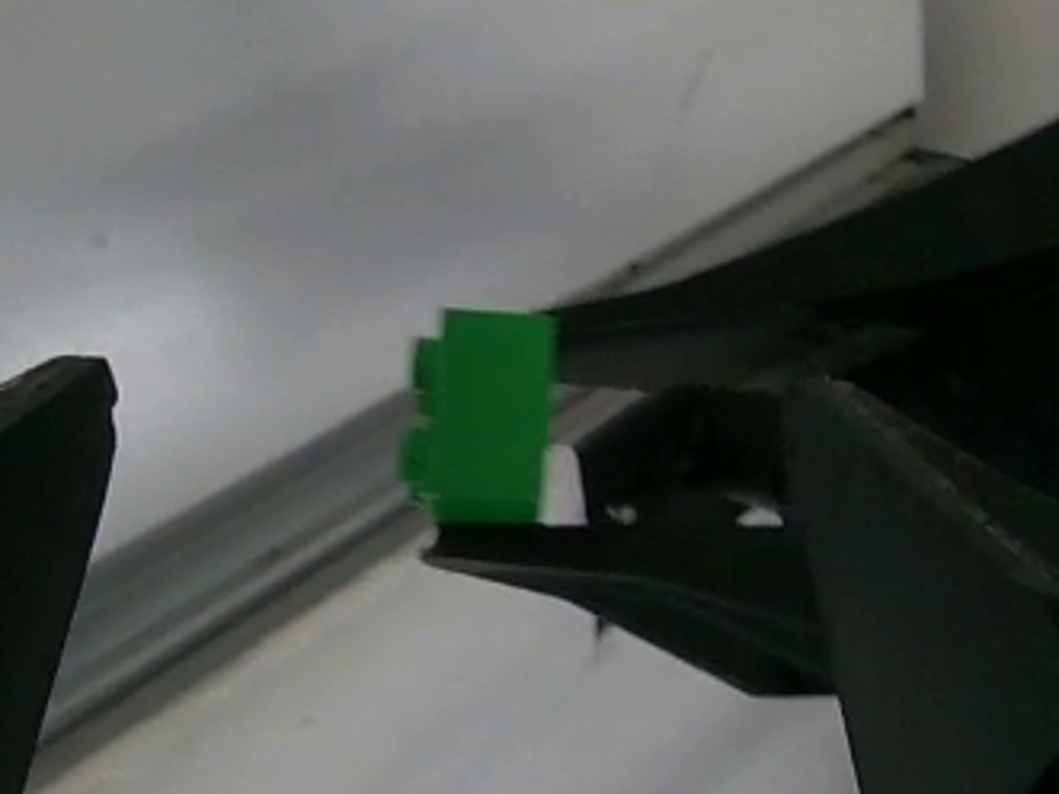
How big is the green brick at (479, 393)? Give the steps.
Real size ≈ 3.5 cm
Edge pixels: (468, 519), (487, 312)
Apparent size = √((487 − 468)² + (519 − 312)²) = 208 px
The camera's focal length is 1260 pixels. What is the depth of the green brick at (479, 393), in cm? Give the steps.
Distance = focal length × real size ÷ apparent size = 1260 × 3.5 ÷ 208 = 21.2 cm
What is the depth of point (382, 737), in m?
0.548
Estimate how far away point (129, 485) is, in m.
0.445
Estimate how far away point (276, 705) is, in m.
0.501
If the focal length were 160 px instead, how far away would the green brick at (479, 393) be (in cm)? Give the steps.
Distance = focal length × real size ÷ apparent size = 160 × 3.5 ÷ 208 = 2.7 cm
